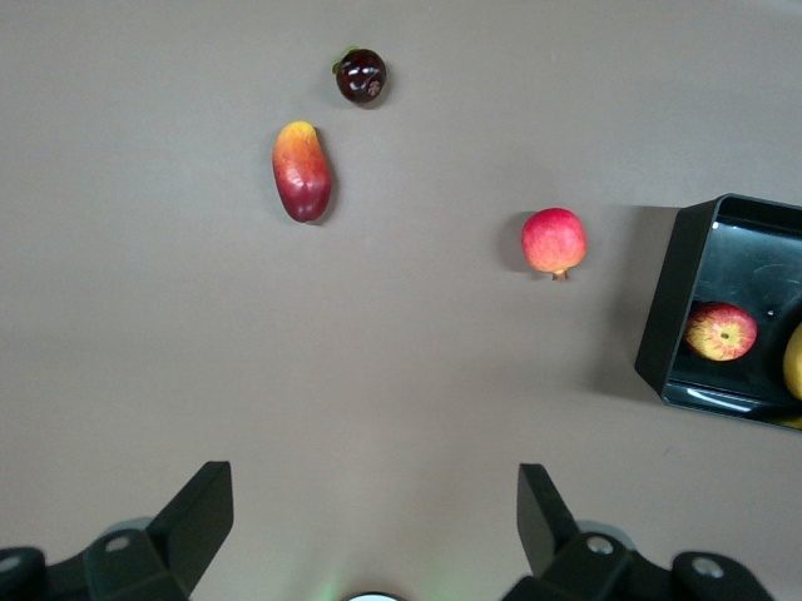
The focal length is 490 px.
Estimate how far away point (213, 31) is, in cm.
61.1
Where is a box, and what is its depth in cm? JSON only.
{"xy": [666, 313], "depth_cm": 58.3}
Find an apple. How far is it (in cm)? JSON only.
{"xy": [721, 332], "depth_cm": 56.8}
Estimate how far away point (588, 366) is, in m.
0.650
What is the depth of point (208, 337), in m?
0.677
